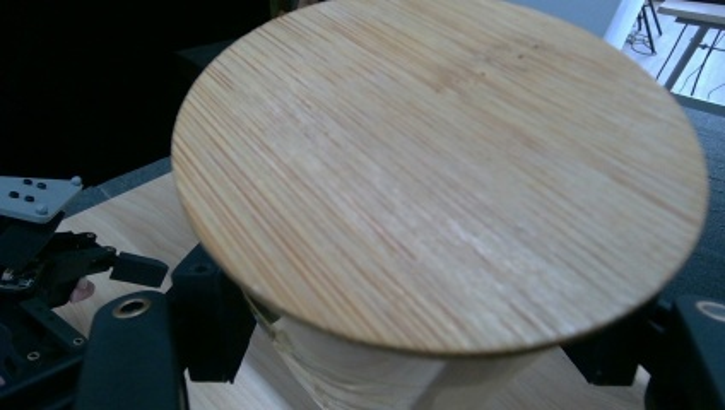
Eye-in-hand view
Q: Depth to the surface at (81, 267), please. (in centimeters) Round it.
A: 27
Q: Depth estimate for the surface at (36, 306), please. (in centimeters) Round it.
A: 22
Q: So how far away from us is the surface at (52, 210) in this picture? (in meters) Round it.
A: 0.21
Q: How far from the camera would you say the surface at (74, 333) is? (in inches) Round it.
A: 8
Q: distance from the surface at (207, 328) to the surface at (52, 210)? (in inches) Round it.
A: 8
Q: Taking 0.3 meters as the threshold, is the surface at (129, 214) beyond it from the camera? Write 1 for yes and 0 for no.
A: 1
